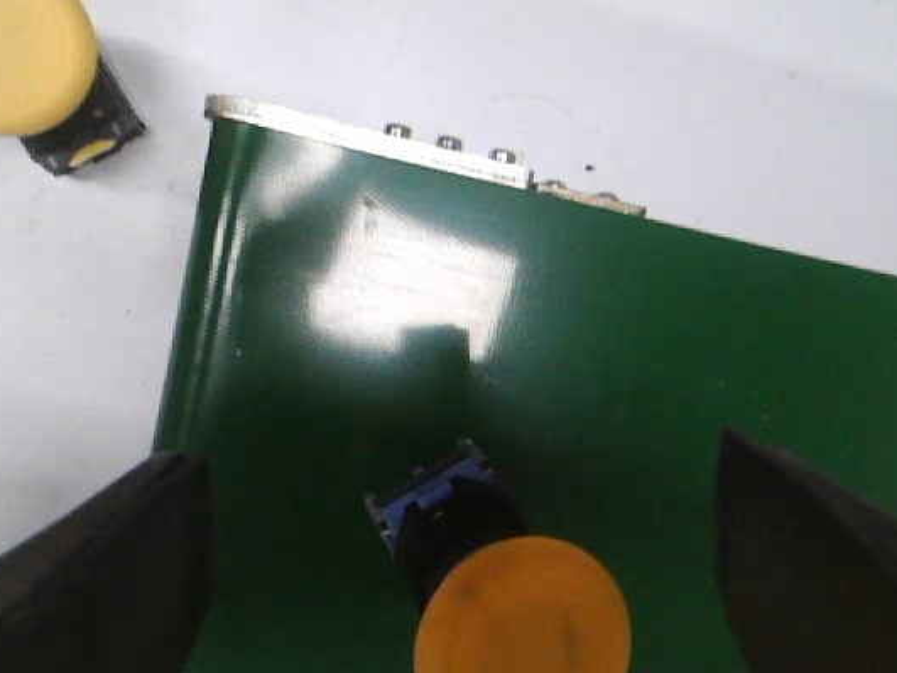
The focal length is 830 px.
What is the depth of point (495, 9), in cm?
27.6
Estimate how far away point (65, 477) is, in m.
0.259
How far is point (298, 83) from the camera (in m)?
0.264
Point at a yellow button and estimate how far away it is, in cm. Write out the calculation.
Pixel: (522, 638)
Opposite edges: (416, 645), (629, 645)
Size in pixels = 629 - 416 = 213 px
Physical size ~ 3.6 cm
Depth = focal length * physical size / size in pixels = 830 * 3.6 / 213 = 14.0 cm
